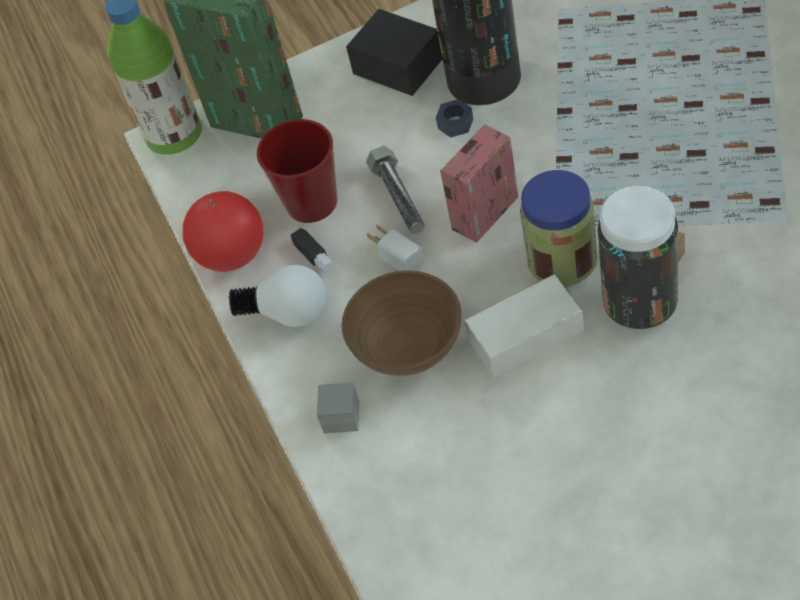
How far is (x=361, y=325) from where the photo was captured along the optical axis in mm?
1295

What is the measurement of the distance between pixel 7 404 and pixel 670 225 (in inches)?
54.72

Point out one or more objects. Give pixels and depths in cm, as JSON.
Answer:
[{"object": "plug", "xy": [311, 249], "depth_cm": 136.1}, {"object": "block", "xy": [524, 325], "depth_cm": 125.0}]

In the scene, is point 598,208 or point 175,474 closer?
point 598,208

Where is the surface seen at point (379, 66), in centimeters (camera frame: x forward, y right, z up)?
(146.9, -2.1, 23.7)

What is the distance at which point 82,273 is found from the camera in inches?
94.44

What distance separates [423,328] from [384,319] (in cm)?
3.7

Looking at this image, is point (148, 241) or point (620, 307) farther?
point (148, 241)

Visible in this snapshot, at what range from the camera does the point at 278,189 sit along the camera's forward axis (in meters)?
1.357

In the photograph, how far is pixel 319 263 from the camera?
1.354 meters

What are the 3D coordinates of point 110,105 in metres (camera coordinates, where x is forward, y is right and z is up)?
(2.625, -0.525, 0.352)

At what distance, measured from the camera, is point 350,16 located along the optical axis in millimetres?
2666

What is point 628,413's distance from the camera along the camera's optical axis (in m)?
1.220

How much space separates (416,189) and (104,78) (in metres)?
1.418

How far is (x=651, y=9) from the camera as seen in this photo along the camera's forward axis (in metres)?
1.497

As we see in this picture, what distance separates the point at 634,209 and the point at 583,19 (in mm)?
384

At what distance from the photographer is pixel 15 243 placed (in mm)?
2462

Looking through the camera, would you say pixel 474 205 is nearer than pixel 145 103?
Yes
